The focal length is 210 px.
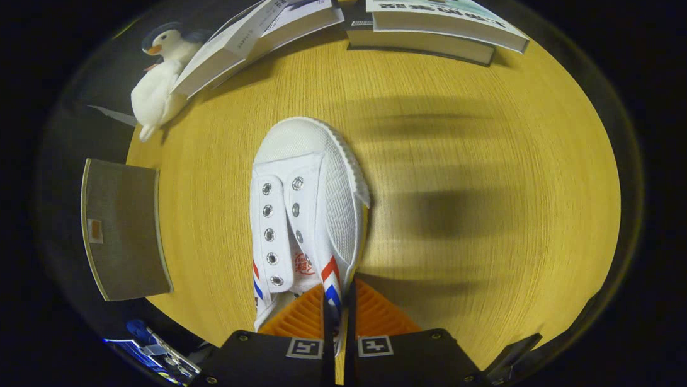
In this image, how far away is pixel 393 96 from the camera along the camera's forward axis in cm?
16.0

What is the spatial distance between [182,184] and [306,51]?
285 millimetres

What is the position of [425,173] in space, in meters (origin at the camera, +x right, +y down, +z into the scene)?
(0.061, -0.018, 0.145)

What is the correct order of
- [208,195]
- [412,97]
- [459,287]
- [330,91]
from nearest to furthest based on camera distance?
[459,287] < [412,97] < [330,91] < [208,195]

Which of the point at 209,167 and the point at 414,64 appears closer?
the point at 414,64

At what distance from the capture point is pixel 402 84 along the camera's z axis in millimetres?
159

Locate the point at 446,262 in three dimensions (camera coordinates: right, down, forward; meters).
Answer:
(0.077, 0.057, 0.131)

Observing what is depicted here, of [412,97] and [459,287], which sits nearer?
[459,287]

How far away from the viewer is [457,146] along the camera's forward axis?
0.455 feet

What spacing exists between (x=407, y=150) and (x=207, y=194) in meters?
0.23

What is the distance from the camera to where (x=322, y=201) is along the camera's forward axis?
0.12 m

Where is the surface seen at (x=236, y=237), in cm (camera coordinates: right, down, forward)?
(-11.4, 5.3, 19.5)

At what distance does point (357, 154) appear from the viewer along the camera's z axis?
0.538ft

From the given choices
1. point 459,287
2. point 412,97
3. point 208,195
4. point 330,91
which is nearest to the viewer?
point 459,287

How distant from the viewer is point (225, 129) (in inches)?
8.92

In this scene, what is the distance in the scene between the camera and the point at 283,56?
0.711ft

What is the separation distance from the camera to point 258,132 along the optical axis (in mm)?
203

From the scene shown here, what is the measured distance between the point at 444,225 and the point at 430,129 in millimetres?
86

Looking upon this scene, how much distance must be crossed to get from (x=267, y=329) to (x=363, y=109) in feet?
0.63

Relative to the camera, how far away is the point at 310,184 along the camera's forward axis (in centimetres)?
12.7

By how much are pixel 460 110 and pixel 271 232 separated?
18.3 cm

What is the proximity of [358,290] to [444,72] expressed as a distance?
223 millimetres
